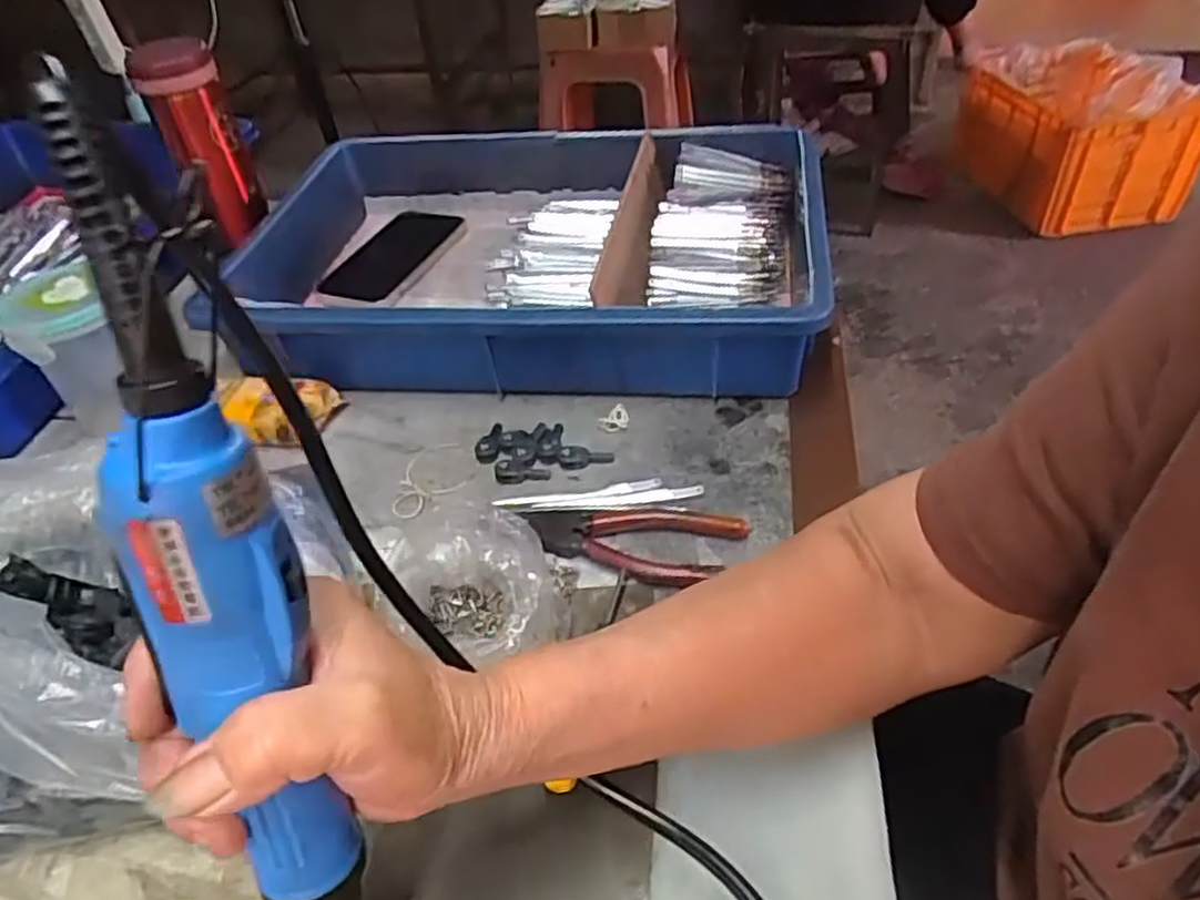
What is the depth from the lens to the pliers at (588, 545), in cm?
46.0
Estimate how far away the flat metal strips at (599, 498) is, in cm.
48.3
